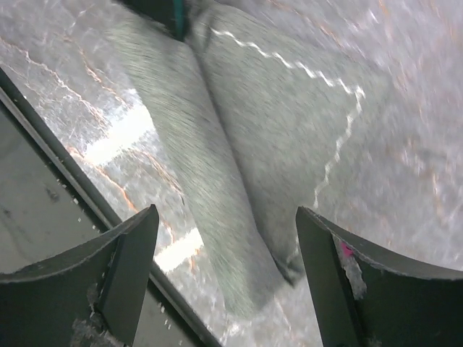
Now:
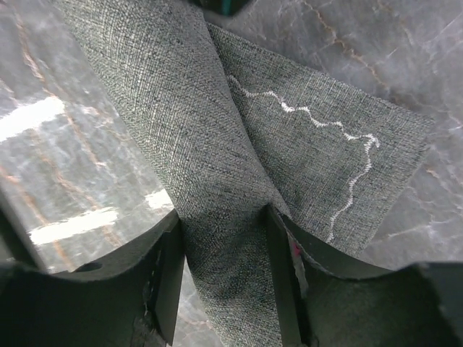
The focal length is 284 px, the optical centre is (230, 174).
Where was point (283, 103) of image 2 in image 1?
[252, 44]
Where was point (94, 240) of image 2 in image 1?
[155, 185]
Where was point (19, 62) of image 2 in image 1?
[84, 75]
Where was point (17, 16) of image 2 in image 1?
[80, 47]
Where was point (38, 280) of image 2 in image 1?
on the gripper
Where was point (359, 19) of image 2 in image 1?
out of view
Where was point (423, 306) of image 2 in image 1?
on the gripper
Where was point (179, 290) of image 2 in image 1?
on the gripper
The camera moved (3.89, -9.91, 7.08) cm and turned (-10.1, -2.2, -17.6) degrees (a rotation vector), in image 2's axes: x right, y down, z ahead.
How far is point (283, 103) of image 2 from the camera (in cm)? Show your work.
Match in image 1: (252, 44)
Lens distortion: small
Corrected for the turn = (252, 44) rotated by (10.1, 2.2, 17.6) degrees = (316, -6)
Shift in y = -6 - 103 = -109 px
Pixels from centre = -6 - 174 = -180 px
Depth = (focal length * move down - pixels from centre * move ahead) / shift = (284 * (-9.91) - (-180) * 7.08) / (-109) = (-2814.44 - (-1274.4)) / (-109) = -1540.04 / (-109) = 14.1 cm
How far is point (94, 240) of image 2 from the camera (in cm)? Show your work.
Match in image 1: (155, 185)
Lens distortion: small
Corrected for the turn = (155, 185) rotated by (10.1, 2.2, 17.6) degrees = (173, 114)
Shift in y = 114 - 240 = -126 px
Pixels from centre = 114 - 174 = -60 px
Depth = (focal length * move down - pixels from centre * move ahead) / shift = (284 * (-9.91) - (-60) * 7.08) / (-126) = (-2814.44 - (-424.8)) / (-126) = -2389.64 / (-126) = 19.0 cm
